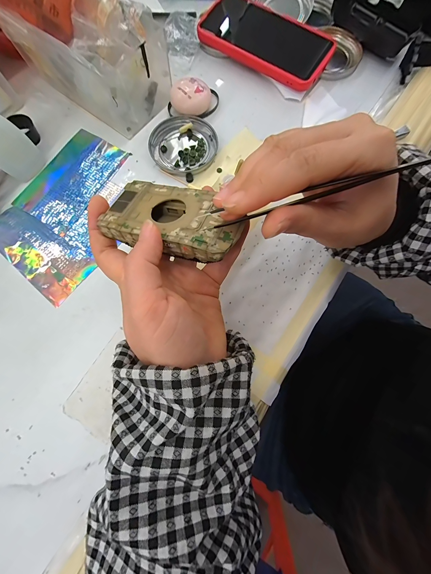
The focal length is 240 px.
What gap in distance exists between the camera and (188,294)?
0.177 meters

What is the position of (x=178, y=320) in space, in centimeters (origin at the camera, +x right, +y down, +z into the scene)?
(-2.1, 1.8, 13.2)

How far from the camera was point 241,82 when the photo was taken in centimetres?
31.5

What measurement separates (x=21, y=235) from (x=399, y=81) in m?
0.499

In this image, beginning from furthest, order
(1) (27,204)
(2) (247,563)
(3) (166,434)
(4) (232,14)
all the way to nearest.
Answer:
(4) (232,14), (1) (27,204), (2) (247,563), (3) (166,434)

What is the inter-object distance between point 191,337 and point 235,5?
48.3 cm

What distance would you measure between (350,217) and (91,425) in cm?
26.7

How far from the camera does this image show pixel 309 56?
14.46 inches

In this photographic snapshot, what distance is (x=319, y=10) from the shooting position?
0.351 meters

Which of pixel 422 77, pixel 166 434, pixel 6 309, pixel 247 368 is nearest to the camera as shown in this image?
pixel 166 434

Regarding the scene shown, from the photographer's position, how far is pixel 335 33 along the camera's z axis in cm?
32.3

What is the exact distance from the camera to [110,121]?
295 mm

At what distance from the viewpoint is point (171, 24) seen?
1.055 ft

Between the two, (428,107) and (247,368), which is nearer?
(247,368)

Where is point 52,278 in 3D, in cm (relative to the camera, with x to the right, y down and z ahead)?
(-17.0, -0.9, 25.0)

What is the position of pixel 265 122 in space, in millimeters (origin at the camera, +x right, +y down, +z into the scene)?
(63, -205, 298)

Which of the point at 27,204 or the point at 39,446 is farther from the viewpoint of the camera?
the point at 27,204

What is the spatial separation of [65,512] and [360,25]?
2.069 feet

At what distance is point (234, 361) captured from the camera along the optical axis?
13.9 centimetres

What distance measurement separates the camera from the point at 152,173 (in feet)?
0.918

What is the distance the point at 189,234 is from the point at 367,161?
100mm

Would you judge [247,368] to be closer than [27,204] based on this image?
Yes

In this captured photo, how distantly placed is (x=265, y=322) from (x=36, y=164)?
1.032ft
